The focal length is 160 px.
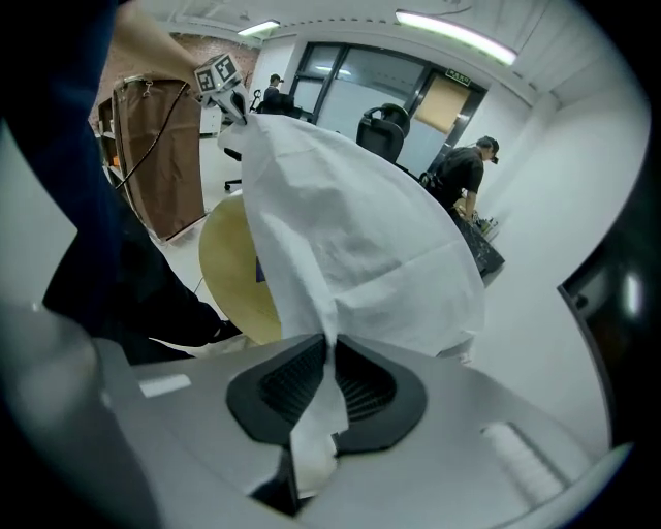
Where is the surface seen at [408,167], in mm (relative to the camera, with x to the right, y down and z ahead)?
(1288, -1528, 2239)

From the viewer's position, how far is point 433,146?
1.85m

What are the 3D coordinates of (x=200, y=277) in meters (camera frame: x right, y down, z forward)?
(-0.854, 0.122, 0.834)

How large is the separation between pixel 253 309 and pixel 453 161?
1.69 m

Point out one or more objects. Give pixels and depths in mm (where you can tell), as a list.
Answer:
- black office chair (384, 124): 564 mm
- round wooden table (229, 274): 234 mm
- white cloth (351, 239)

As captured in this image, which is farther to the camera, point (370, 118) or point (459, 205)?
point (459, 205)

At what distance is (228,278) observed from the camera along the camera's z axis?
0.751 feet

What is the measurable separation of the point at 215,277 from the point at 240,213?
181mm

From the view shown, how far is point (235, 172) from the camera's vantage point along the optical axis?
1.81 meters

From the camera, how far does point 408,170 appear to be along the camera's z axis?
226.5 centimetres

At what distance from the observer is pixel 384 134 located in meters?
0.60

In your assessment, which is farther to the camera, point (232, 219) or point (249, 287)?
point (232, 219)

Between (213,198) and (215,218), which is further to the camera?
(213,198)

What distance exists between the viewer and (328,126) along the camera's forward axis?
2.52m

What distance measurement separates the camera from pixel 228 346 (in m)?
0.67

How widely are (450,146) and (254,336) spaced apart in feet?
9.93

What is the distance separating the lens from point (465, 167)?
3.023 feet

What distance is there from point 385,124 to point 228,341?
1.34 m
